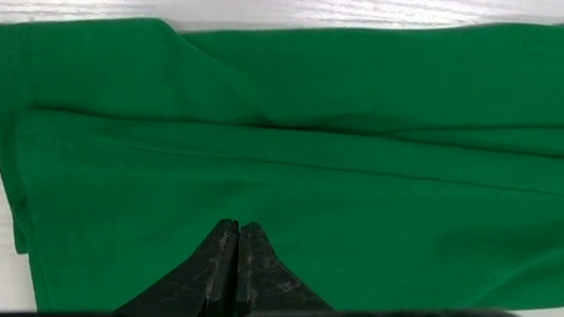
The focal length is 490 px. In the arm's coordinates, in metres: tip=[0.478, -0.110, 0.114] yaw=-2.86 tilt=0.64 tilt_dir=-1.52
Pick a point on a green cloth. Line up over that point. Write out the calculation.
Green cloth: at (444, 167)
Going straight down, the gripper lands at: (216, 159)
Offset right in the image ≈ 0.117 m
Offset up in the image ≈ -0.010 m
Image right, in the arm's axes = (cos(yaw), sin(yaw)) = (cos(-2.86), sin(-2.86)) = (-0.961, -0.278)
Image up, in the arm's axes = (-sin(yaw), cos(yaw)) = (0.278, -0.961)
Move = offset right · image right + offset up · image up = 0.117 · (-0.961, -0.278) + (-0.010) · (0.278, -0.961) = (-0.115, -0.023) m
Goal = tip + move = (0.478, -0.110) + (-0.115, -0.023) = (0.363, -0.133) m
Distance to move = √((-0.115)² + (-0.023)²) = 0.117 m
Lined up before the move (within 0.02 m)? 0.117 ≥ 0.02, so no
